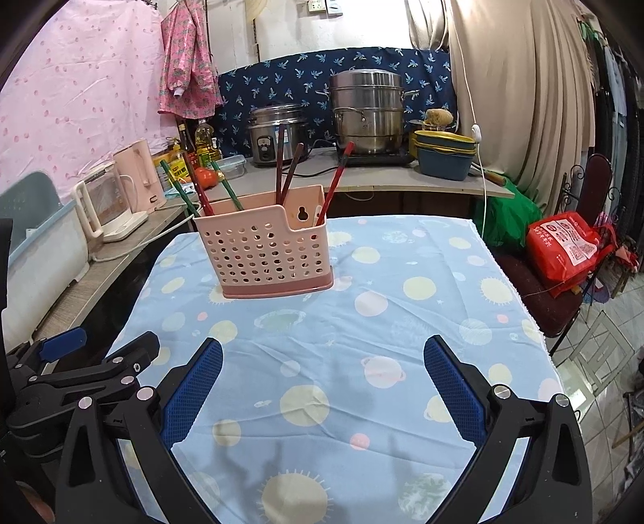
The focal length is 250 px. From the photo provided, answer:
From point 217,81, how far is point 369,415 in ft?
4.600

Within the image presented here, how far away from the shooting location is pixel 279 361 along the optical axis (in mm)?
286

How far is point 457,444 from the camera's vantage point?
0.575ft

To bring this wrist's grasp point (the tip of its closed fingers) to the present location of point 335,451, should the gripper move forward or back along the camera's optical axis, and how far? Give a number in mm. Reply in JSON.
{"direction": "forward", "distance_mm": 65}

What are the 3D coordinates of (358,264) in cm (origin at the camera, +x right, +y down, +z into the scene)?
(6.0, -1.2, 42.5)

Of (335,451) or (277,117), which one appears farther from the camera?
(277,117)

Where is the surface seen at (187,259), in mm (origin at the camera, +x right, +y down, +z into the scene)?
(-309, -27, 506)

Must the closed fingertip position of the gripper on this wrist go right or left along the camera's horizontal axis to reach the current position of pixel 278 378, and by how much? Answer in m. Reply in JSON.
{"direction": "left", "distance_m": 0.054}

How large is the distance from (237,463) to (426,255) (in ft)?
1.393

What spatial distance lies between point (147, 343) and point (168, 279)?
0.389 metres

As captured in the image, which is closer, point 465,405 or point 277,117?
point 465,405

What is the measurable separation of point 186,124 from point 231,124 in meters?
0.252

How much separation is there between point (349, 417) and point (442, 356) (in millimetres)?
175

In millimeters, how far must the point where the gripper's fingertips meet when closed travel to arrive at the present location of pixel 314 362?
169

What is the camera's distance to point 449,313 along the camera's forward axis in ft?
1.022

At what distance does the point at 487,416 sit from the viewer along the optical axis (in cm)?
5.7

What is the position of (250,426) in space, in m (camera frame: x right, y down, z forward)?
(-0.078, 0.164, 0.219)

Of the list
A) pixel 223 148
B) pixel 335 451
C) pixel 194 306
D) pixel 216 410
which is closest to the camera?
pixel 335 451

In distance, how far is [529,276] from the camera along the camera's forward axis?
28.39 inches

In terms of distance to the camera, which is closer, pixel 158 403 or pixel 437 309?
pixel 158 403

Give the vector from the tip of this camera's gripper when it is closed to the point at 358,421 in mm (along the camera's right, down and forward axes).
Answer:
(34, 114, 88)

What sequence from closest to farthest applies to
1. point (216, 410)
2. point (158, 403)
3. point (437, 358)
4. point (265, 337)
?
point (158, 403)
point (437, 358)
point (216, 410)
point (265, 337)

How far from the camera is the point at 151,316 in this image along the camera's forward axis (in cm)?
36.6

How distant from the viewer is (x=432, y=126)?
0.821m

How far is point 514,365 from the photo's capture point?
22.7 centimetres

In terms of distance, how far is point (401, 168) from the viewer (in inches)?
32.37

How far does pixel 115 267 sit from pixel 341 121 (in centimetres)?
82.8
